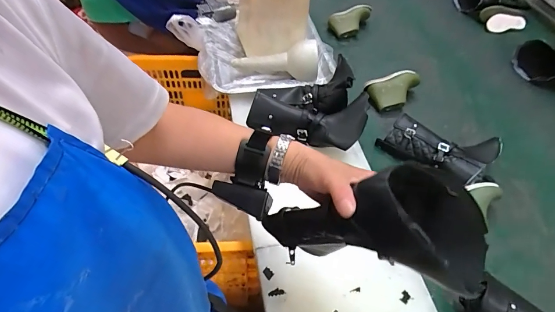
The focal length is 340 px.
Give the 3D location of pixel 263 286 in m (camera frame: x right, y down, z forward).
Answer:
(-0.021, 0.193, 0.497)

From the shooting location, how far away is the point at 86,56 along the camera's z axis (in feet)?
0.79

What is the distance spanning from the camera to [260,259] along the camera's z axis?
1.700 feet

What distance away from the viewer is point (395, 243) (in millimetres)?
285

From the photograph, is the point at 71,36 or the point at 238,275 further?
the point at 238,275

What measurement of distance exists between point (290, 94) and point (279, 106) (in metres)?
0.08

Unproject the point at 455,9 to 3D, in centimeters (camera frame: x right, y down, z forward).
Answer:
(59.5, -49.2, 112.7)

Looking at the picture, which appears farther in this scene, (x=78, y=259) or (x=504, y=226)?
(x=504, y=226)

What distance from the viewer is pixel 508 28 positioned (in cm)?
108.3

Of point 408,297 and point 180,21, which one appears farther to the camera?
point 180,21

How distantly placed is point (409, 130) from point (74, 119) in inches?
26.05

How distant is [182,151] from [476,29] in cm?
109.9

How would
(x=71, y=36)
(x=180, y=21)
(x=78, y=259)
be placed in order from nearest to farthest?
(x=78, y=259) → (x=71, y=36) → (x=180, y=21)

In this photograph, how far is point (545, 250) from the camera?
62.1 centimetres

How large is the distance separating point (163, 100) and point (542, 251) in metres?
0.70

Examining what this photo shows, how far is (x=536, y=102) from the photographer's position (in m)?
0.89

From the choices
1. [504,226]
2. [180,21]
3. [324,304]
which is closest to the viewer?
[324,304]

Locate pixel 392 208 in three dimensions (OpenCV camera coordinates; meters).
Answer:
(0.095, 0.043, 0.277)

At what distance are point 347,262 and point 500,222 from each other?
1.178 feet

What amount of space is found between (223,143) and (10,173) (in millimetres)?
253

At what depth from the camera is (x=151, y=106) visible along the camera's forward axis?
1.043 ft

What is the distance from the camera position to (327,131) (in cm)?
61.8

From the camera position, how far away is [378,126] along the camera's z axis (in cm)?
77.3
